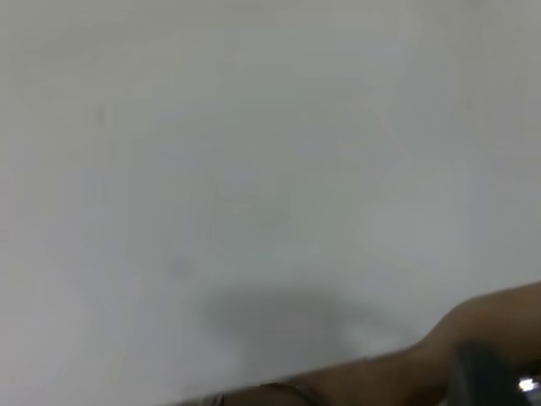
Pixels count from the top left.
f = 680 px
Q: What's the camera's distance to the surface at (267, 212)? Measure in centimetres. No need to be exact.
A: 53 centimetres.
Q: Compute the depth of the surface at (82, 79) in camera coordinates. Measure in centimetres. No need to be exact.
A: The camera is 55 centimetres from the surface at (82, 79).
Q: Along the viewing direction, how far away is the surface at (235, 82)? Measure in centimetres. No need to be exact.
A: Maybe 54 centimetres.
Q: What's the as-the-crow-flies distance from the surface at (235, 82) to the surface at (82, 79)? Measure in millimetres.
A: My estimate is 120 millimetres.
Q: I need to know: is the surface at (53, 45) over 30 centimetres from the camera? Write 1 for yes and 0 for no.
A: 1
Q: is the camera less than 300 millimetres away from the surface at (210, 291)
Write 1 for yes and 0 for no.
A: 0
